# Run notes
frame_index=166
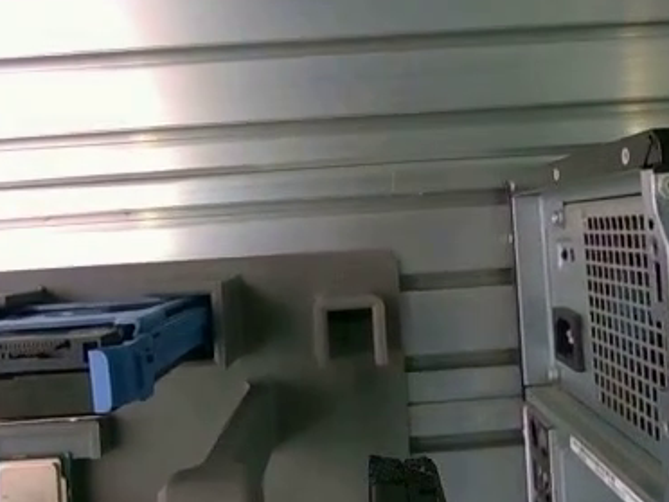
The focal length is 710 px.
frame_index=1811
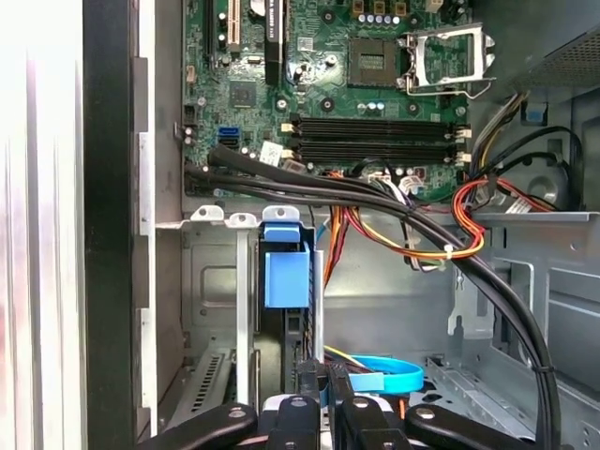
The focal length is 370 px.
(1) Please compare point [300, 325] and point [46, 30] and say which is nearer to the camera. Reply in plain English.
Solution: Out of point [300, 325] and point [46, 30], closest to the camera is point [300, 325].
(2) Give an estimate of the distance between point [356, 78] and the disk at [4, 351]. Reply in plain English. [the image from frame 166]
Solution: The actual distance between point [356, 78] and the disk at [4, 351] is close to 21.3 cm.
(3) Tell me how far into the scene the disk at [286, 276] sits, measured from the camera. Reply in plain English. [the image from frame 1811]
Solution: The camera is separated from the disk at [286, 276] by 17.6 cm.
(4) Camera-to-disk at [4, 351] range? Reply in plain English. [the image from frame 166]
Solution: The disk at [4, 351] appears at a camera distance of 20.1 cm.
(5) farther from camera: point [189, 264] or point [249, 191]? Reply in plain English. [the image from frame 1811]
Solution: Comparing point [189, 264] with point [249, 191], the object at greater depth is point [189, 264].
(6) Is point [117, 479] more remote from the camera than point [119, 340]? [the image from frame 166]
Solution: yes
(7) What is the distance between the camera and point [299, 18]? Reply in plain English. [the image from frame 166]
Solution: The camera sees point [299, 18] at a depth of 34.8 cm.
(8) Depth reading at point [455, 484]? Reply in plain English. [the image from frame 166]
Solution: From the lens, point [455, 484] is about 35.4 cm away.
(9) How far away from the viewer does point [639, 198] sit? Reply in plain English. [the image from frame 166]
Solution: Point [639, 198] appears at a camera distance of 22.5 cm.
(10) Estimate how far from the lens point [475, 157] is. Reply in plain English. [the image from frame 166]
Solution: The camera depth at point [475, 157] is 34.9 cm.
